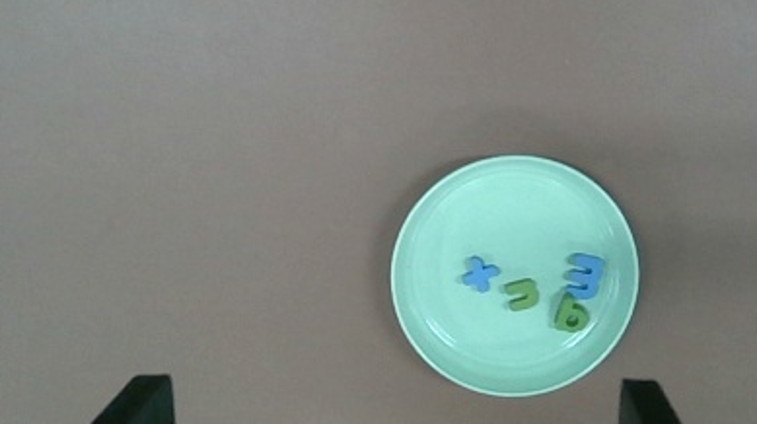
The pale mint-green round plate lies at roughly 625 millimetres from the camera.
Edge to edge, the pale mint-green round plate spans 198 millimetres.
